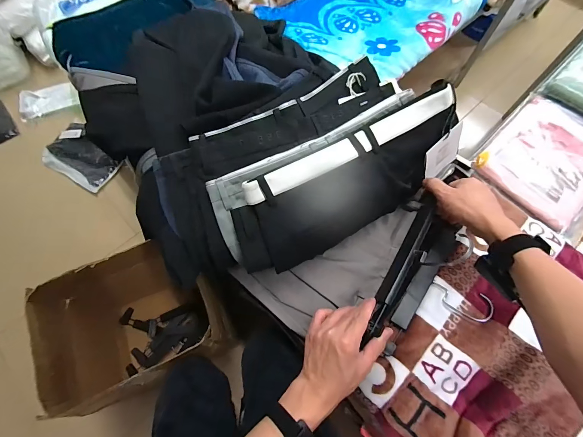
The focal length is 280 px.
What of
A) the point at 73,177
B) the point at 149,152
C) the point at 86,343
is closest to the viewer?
the point at 149,152

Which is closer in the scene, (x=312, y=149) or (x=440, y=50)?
(x=312, y=149)

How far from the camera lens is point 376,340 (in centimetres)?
40.1

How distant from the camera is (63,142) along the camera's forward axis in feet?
4.452

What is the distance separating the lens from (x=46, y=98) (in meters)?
1.542

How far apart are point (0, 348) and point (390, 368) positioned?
59.47 inches

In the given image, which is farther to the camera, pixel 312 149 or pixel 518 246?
pixel 312 149

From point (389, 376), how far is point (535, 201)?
0.584 metres

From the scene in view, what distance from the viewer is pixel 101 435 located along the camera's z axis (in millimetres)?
989

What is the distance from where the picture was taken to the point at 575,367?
0.850 ft

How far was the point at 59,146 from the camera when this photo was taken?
134.6 centimetres

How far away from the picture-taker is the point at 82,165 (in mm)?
1350

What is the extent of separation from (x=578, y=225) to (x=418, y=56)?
2.165 feet

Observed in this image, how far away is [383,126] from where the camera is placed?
42.9 centimetres

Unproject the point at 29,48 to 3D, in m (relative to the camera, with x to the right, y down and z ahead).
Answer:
(-1.448, -0.939, 1.529)

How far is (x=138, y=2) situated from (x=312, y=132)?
88.5 cm

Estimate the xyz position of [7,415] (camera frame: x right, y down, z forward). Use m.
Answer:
(-1.128, 0.783, 1.098)

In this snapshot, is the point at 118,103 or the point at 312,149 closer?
the point at 312,149

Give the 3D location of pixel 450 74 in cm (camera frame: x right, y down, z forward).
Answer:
(86.2, -78.3, 149.7)

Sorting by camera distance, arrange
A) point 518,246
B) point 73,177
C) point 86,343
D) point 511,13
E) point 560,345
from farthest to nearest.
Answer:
point 511,13
point 73,177
point 86,343
point 518,246
point 560,345

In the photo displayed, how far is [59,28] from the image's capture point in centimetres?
77.7

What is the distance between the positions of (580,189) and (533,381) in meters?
0.552

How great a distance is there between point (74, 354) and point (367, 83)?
1.029 meters
